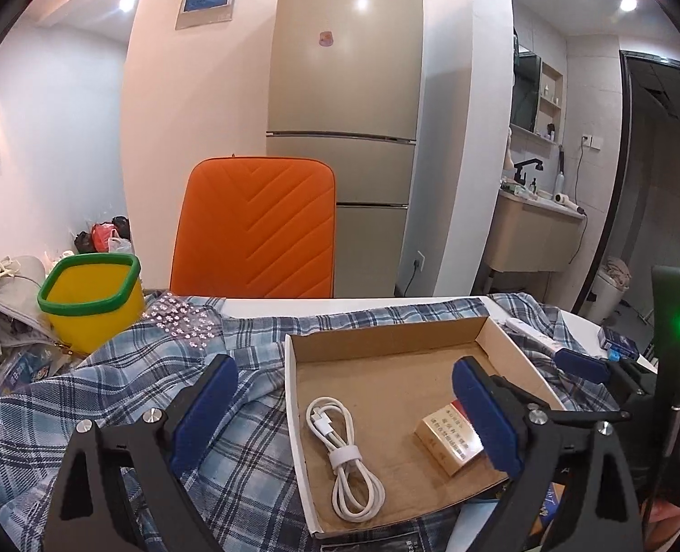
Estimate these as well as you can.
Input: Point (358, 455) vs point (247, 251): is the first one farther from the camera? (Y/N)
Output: N
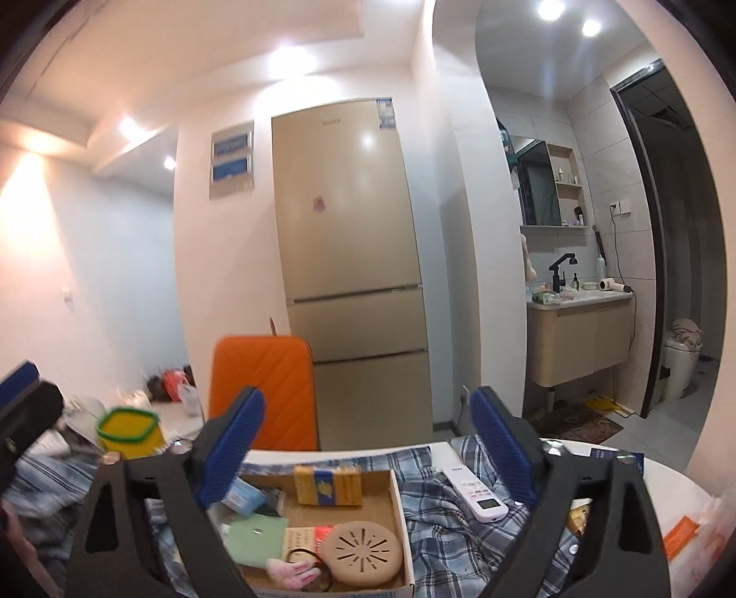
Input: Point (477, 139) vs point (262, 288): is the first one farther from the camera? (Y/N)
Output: N
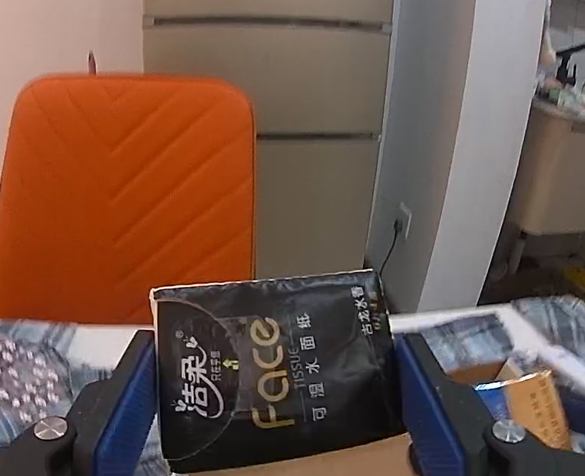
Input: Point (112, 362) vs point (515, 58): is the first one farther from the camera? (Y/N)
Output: N
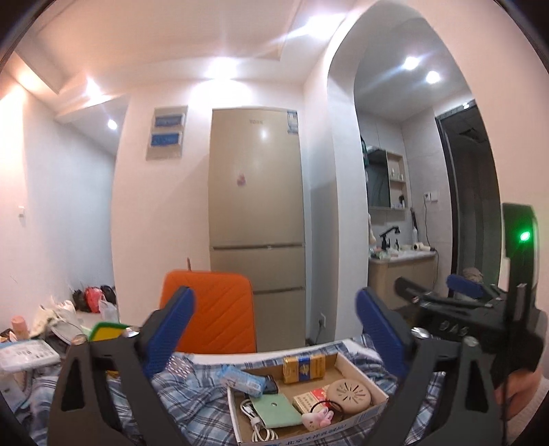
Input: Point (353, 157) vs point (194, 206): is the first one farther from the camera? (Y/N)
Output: N
